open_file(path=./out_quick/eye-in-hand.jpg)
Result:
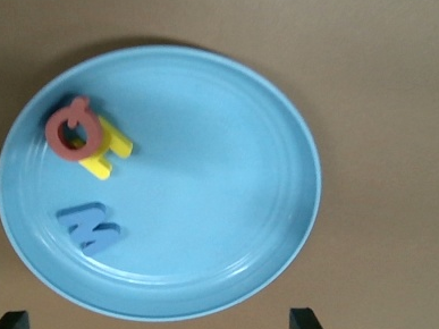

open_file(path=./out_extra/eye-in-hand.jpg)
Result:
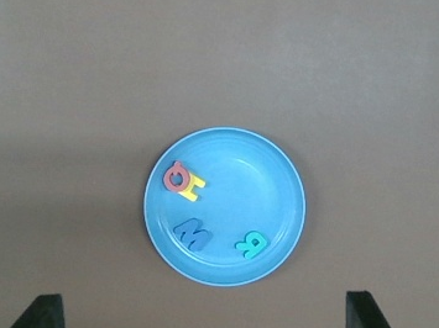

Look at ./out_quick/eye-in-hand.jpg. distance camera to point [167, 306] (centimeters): 31.9
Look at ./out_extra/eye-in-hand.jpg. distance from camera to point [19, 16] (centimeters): 60.0
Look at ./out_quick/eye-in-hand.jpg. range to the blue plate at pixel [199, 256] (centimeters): 31.6
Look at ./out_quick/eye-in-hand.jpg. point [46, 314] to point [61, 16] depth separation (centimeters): 9.9
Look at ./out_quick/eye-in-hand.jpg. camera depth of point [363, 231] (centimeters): 33.1
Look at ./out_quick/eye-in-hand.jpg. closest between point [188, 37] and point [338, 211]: point [188, 37]
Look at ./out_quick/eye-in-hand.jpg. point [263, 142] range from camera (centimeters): 27.8
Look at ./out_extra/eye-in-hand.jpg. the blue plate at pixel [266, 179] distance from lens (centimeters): 60.5
